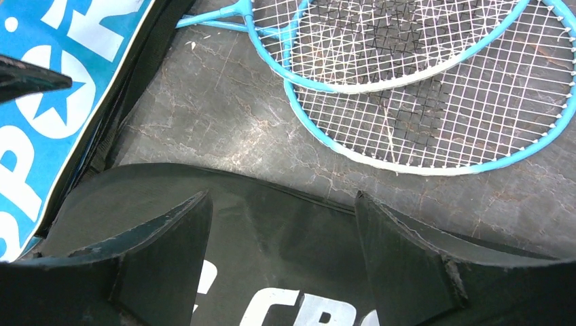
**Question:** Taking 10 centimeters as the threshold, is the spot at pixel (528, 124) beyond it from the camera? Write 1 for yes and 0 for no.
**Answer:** 1

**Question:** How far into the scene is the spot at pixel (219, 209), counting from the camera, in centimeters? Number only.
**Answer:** 25.3

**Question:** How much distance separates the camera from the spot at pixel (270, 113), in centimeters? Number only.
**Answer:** 28.5

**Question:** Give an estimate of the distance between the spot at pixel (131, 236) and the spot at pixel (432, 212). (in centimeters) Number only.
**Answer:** 23.6

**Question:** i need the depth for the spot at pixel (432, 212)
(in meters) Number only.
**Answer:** 0.250

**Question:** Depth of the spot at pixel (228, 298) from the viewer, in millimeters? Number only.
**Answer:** 235

